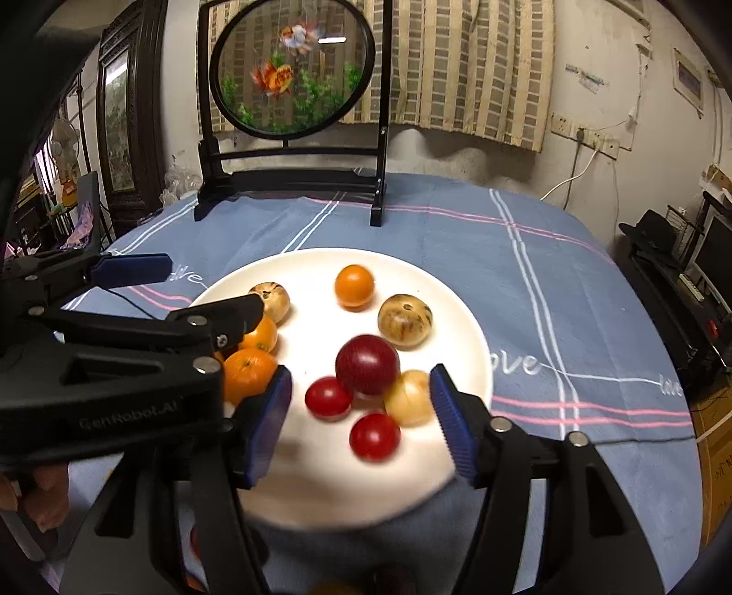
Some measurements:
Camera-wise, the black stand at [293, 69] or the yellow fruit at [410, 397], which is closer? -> The yellow fruit is closer.
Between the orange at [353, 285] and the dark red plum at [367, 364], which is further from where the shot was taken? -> The orange is further away.
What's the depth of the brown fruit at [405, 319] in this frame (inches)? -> About 8.4 in.
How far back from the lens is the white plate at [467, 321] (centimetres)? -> Depth: 21.8 cm.
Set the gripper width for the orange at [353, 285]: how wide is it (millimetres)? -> I'd put it at 36 mm.
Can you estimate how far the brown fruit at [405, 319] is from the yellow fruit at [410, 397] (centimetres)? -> They're about 6.7 cm apart.
